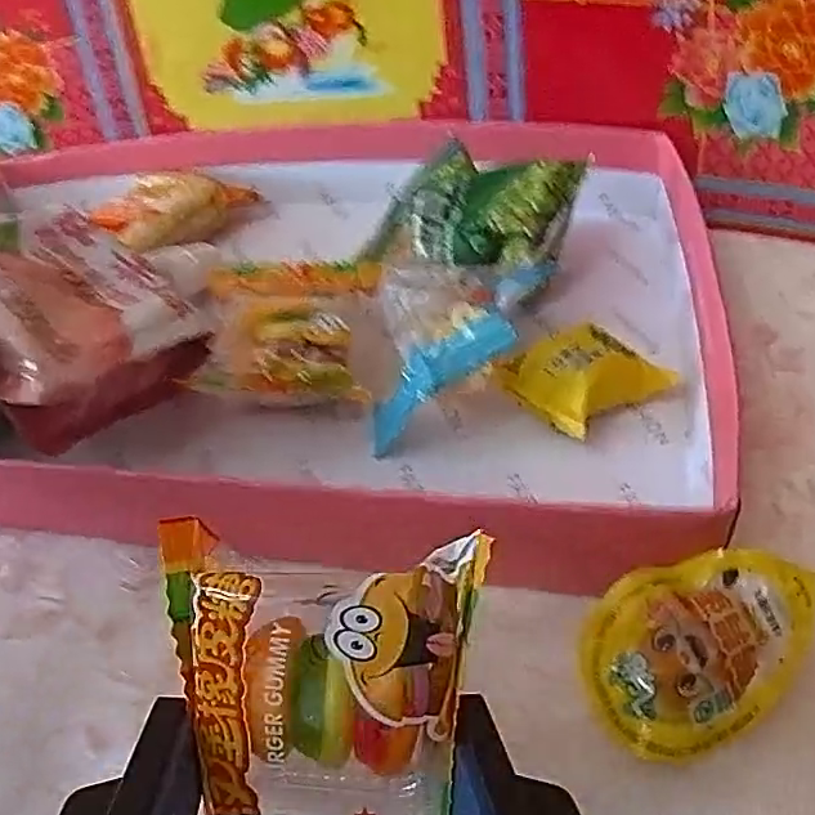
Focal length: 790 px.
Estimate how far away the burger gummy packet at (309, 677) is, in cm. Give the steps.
True size ≈ 3.9 cm
Endpoints: (181, 671), (459, 684)
Apparent size = √((459 − 181)² + (684 − 671)²) = 278 px
Distance = focal length × true size / apparent size = 790 × 3.9 / 278 = 11.1 cm
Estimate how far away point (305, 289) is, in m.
0.212
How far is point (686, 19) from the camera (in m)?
0.203
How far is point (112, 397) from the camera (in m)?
0.190
